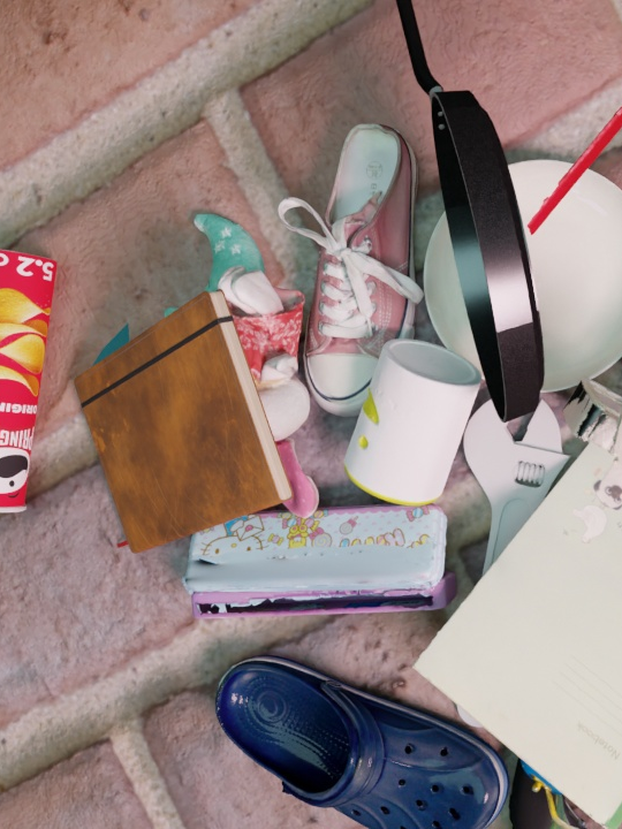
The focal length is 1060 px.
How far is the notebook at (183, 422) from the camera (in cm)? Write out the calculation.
Opposite edges: (145, 330), (211, 527)
True size across the line of sight ~ 16.7 cm
Size in pixels = sqrt((211 - 145)**2 + (527 - 330)**2) = 208 px
Depth = focal length * true size / size in pixels = 1060 * 16.7 / 208 = 85.1 cm
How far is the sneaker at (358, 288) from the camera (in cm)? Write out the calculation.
Opposite edges: (346, 137), (360, 407)
True size across the line of sight ~ 21.6 cm
Size in pixels = sqrt((360 - 346)**2 + (407 - 137)**2) = 270 px
Depth = focal length * true size / size in pixels = 1060 * 21.6 / 270 = 84.8 cm
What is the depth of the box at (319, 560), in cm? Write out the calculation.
Opposite edges: (186, 565), (445, 557)
True size across the line of sight ~ 20.7 cm
Size in pixels = sqrt((445 - 186)**2 + (565 - 557)**2) = 259 px
Depth = focal length * true size / size in pixels = 1060 * 20.7 / 259 = 84.7 cm
